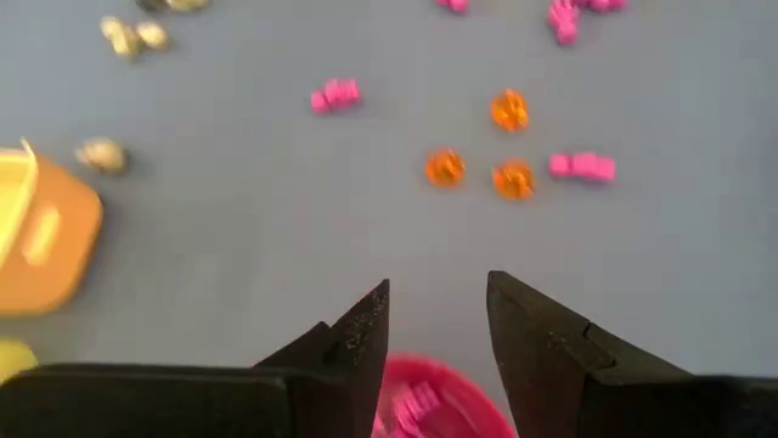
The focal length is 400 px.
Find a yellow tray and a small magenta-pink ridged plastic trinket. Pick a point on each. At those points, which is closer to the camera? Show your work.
Yellow tray: at (50, 205), depth ≈ 23.1 cm
Small magenta-pink ridged plastic trinket: at (338, 95), depth ≈ 26.6 cm
Depths: 23.1 < 26.6
Closer to the camera: yellow tray
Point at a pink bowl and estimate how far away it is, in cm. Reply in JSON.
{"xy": [466, 417], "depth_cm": 19.6}
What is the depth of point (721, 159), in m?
0.23
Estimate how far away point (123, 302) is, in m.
0.25
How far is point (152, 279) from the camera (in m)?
0.26
